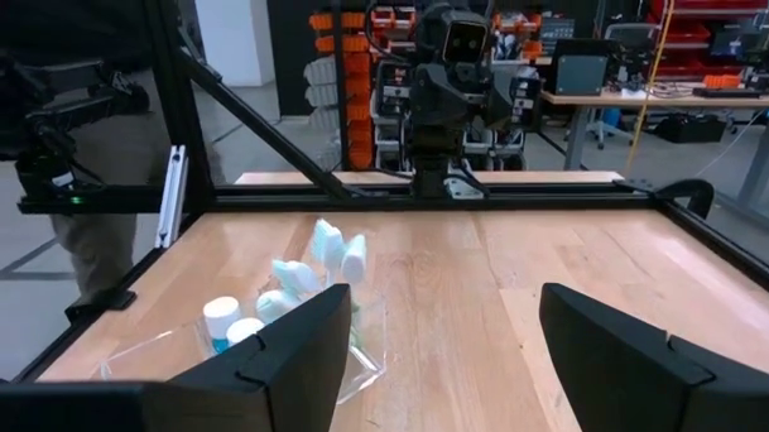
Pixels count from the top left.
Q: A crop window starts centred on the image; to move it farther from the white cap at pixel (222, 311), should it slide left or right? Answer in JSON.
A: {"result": "right"}
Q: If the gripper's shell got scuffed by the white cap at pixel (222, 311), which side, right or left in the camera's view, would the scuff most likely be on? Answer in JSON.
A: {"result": "left"}
